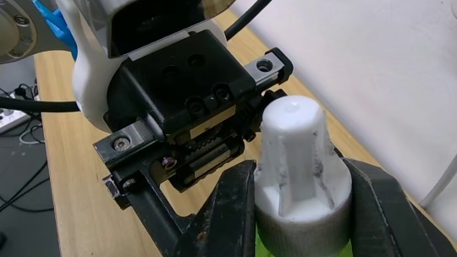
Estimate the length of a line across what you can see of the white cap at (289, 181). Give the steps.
Physical size: about 2.4 cm
Edge pixels: (255, 181), (350, 181)
Apparent size = 350 - 255 = 95 px
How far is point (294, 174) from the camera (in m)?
0.075
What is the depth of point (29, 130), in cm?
131.0
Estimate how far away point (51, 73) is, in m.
0.451
